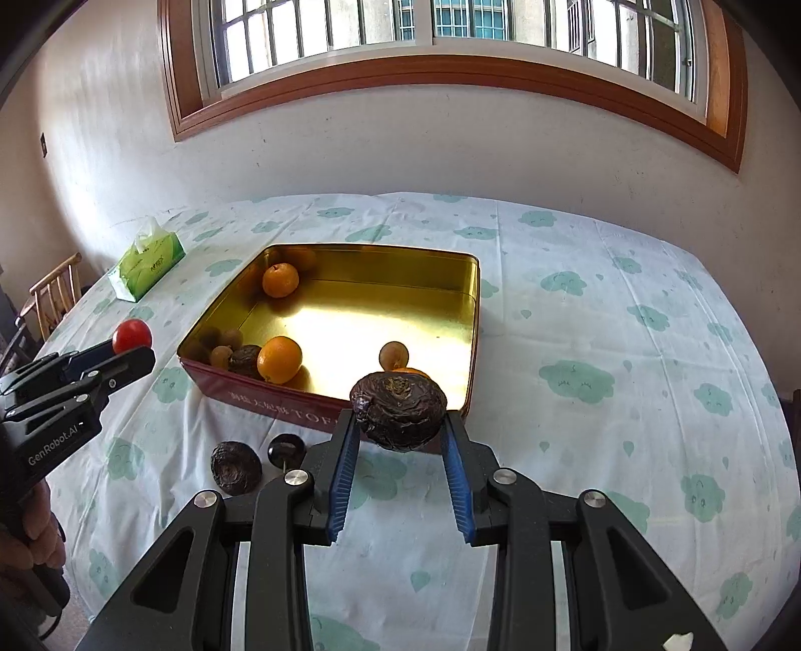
[request] Suppose the wrinkled dark fruit near (399, 410) stays put and the tomato near (134, 331) gets nudged away from it. Seen from the camera, does the tomato near (134, 331) slide left or right?
[reply] left
[request] Tracing a straight line with your finger from the wrinkled dark fruit near (399, 410) toward the tomato near (134, 331), do you move left or right?
[reply] left
